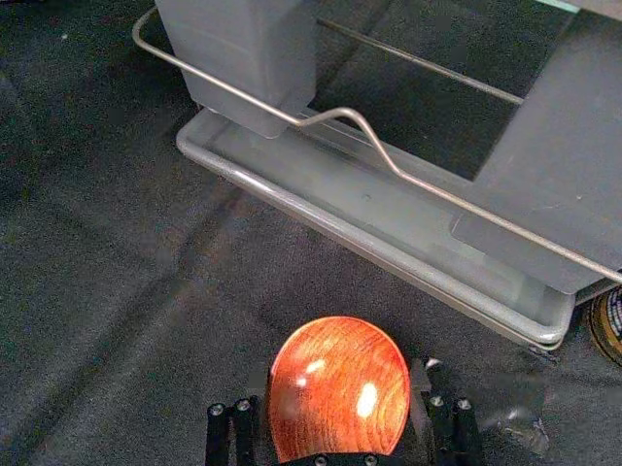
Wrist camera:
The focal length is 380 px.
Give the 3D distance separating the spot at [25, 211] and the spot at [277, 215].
approx. 15.3 cm
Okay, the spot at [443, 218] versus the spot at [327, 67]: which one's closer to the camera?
the spot at [443, 218]
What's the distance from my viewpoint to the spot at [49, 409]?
approx. 18.5 cm
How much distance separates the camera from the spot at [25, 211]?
approx. 22.9 cm
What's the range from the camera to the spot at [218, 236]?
approx. 22.2 cm
